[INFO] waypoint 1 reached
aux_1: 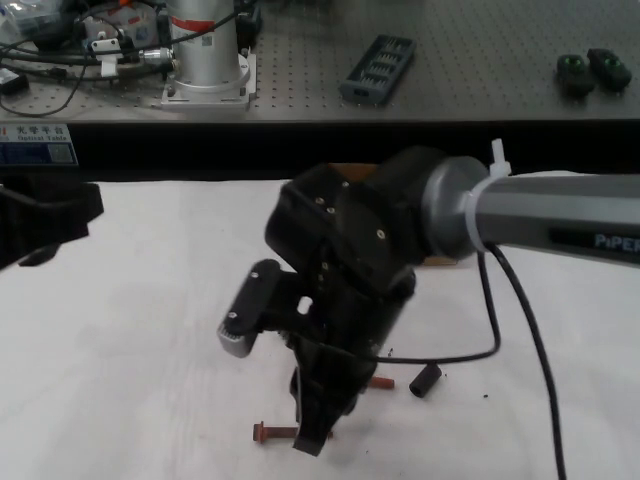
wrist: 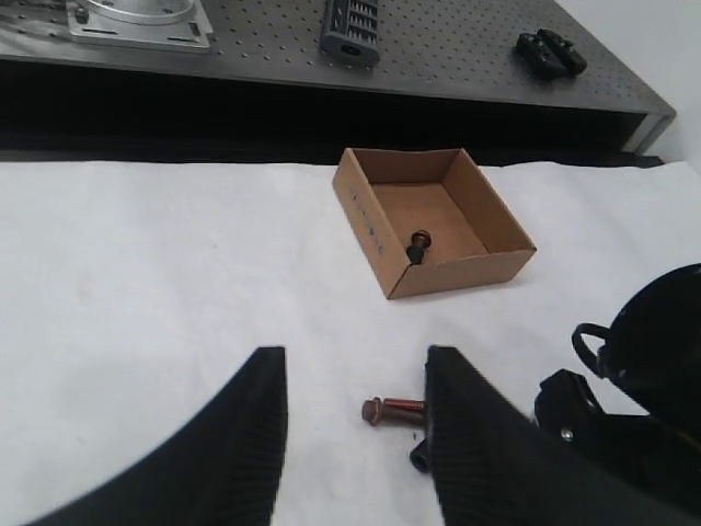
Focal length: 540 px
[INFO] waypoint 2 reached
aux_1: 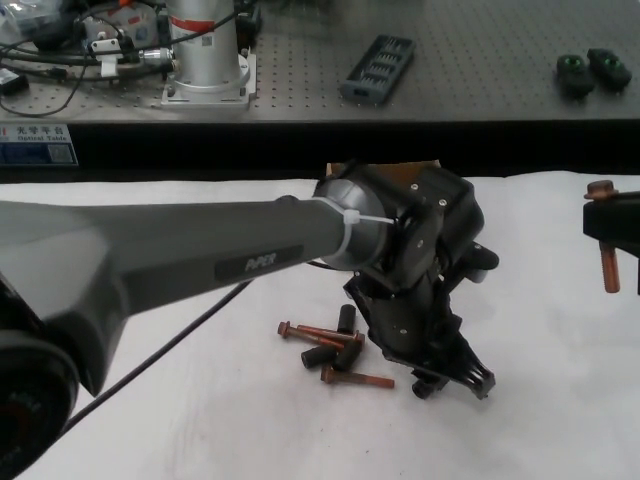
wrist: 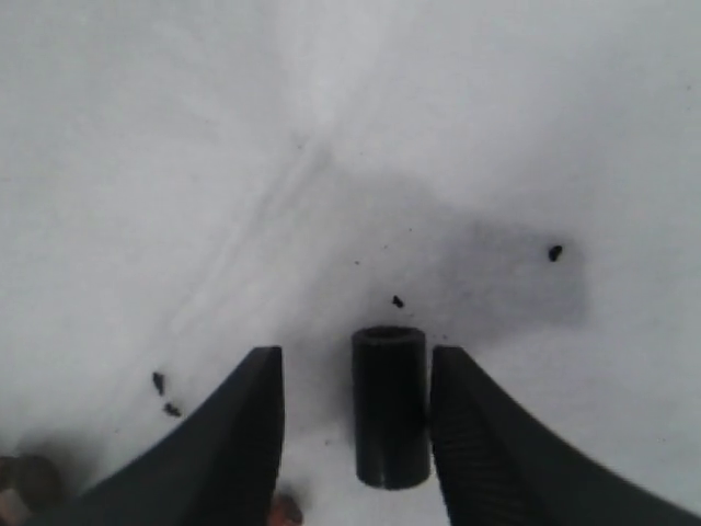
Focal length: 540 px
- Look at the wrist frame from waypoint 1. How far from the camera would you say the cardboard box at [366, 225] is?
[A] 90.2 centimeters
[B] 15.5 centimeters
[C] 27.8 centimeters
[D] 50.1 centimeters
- [D]
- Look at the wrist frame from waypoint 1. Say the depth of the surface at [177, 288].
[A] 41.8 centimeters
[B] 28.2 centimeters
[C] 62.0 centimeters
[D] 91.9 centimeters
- [A]
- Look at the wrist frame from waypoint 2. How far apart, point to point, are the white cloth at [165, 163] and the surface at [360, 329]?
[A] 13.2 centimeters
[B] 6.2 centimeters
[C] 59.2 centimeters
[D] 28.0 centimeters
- [B]
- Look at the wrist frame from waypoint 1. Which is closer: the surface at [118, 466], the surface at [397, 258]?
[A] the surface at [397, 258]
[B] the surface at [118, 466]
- [B]
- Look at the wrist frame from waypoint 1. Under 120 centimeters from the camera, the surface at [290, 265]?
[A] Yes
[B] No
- [A]
